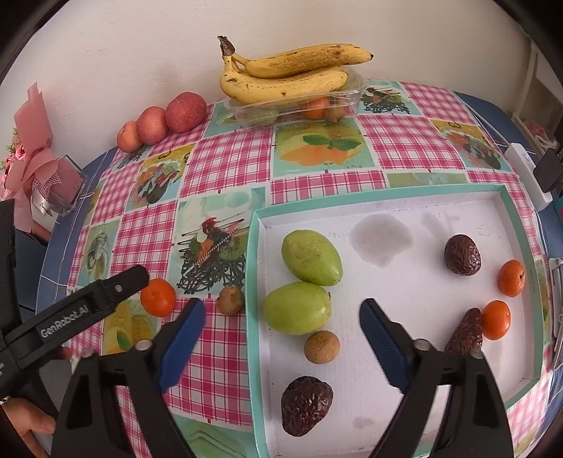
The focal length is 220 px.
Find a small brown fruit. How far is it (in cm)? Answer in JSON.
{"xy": [231, 300], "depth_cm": 17.4}
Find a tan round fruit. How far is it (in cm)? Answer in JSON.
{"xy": [321, 346], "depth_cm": 14.0}
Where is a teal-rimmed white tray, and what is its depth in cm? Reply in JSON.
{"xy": [254, 282], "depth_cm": 17.5}
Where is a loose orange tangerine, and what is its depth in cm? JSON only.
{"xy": [157, 297], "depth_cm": 18.0}
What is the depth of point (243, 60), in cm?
22.0
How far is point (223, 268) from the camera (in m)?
0.21
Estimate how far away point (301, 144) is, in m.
0.25
